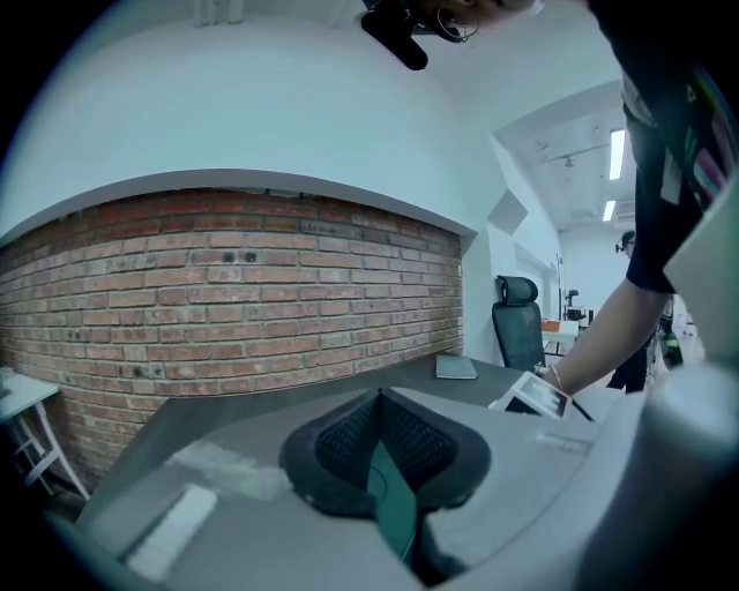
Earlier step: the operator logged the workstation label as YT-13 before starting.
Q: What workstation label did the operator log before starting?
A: The operator logged the workstation label as YT-13.
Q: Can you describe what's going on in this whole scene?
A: A wide, round-edged view shows a black gripper above a grey table, with exposed brick and white plaster behind it. On the right, a person in a dark top leans over with an arm stretched toward a pale item on the table. Farther back there is a bright room with ceiling lights and another person.
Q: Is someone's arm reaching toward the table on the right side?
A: Yes, a bare forearm is reaching in.
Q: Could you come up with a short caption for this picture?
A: Robot gripper over an office desk
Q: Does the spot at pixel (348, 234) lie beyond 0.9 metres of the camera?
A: No.
